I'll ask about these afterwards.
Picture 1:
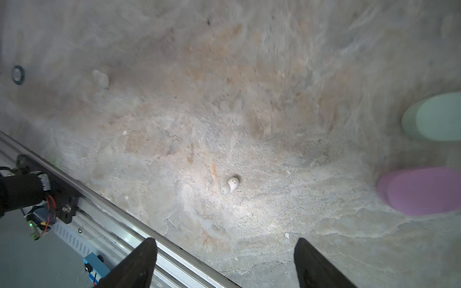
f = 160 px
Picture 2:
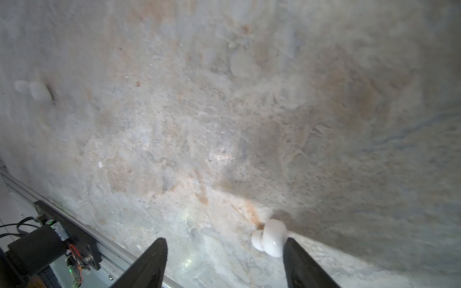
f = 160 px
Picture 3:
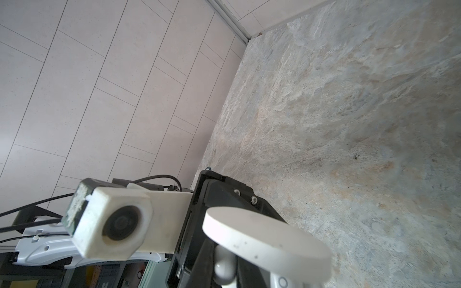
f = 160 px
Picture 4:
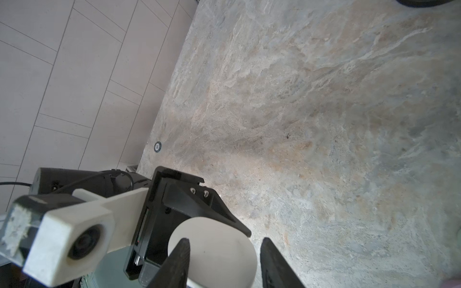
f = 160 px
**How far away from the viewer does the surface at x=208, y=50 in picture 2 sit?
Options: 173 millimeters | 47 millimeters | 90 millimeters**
90 millimeters

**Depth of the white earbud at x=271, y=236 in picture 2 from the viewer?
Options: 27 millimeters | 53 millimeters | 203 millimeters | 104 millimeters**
104 millimeters

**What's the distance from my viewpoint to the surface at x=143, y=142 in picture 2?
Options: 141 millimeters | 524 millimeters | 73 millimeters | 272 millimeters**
141 millimeters

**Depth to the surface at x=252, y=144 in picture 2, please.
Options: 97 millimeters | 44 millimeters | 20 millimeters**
97 millimeters

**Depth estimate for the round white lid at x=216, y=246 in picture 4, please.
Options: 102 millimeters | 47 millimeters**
102 millimeters

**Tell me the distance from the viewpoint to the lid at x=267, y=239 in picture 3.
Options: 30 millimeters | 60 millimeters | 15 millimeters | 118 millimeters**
60 millimeters

